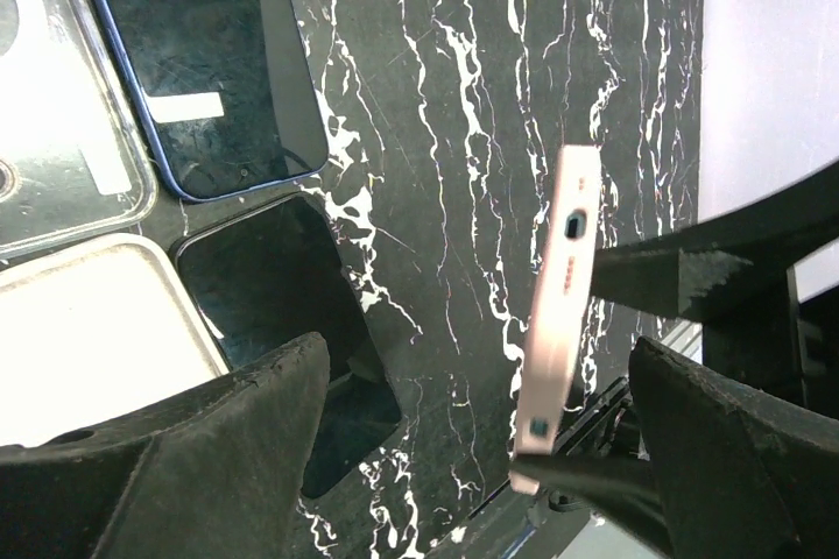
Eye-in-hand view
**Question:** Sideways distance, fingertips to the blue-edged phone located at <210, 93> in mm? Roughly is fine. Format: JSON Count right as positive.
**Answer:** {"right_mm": -104}

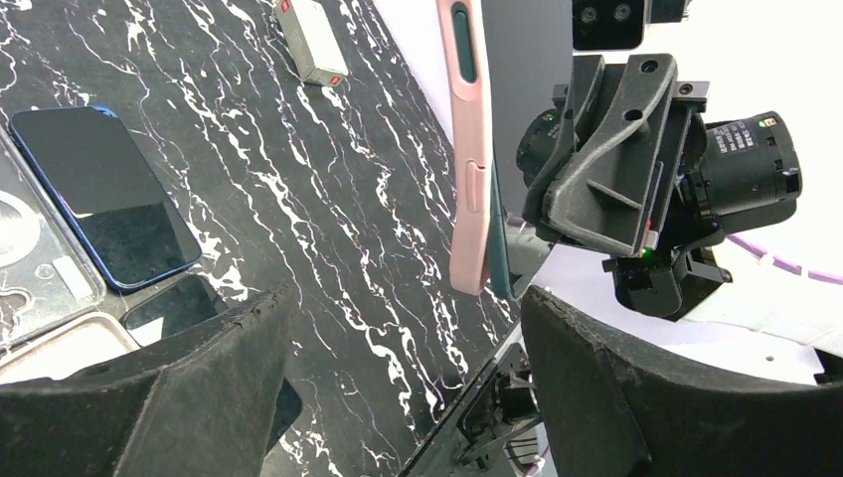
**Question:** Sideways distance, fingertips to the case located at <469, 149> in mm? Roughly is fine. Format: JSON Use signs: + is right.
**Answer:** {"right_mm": 19}

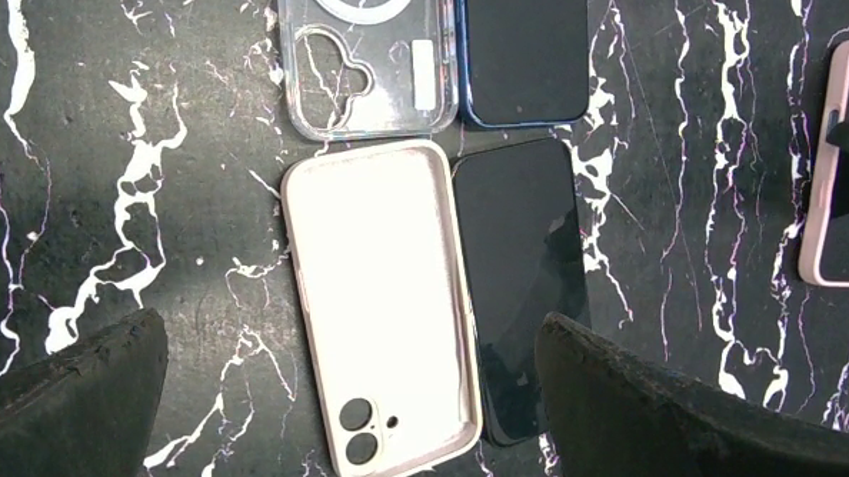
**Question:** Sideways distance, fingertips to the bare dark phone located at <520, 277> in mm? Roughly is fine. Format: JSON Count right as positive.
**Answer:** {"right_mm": 81}

